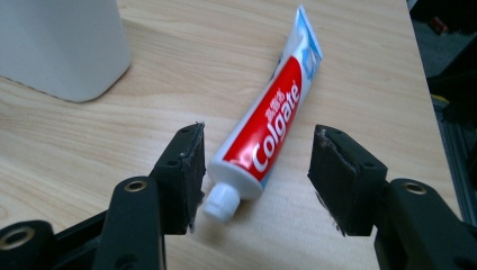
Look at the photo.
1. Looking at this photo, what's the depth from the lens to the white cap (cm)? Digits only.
13.2
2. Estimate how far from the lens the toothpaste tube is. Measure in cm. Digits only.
13.5
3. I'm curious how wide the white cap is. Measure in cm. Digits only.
1.7
